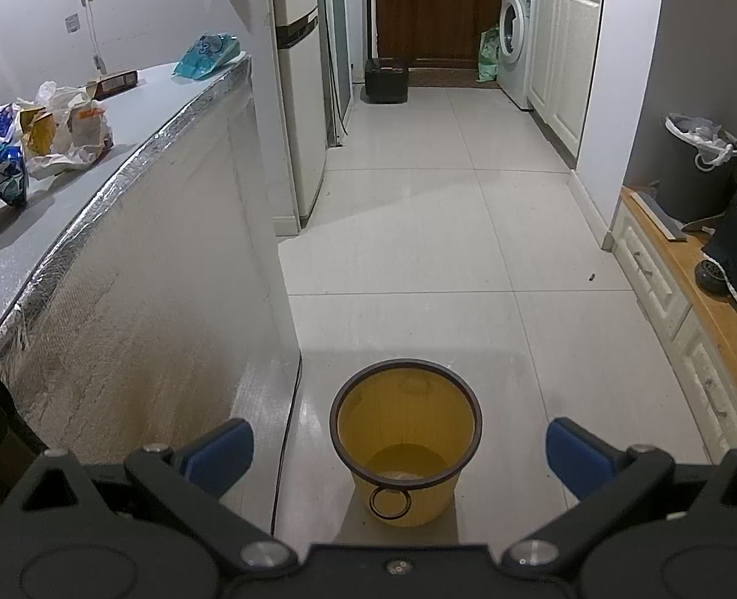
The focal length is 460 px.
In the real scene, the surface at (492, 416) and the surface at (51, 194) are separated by 968 mm, point to point.
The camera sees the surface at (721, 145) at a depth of 937 mm.
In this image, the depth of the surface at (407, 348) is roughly 1194 mm.
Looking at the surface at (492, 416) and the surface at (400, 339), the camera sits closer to the surface at (492, 416).
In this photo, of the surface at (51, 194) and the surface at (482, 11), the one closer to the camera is the surface at (51, 194).
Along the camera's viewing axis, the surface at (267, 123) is 1322 mm out.
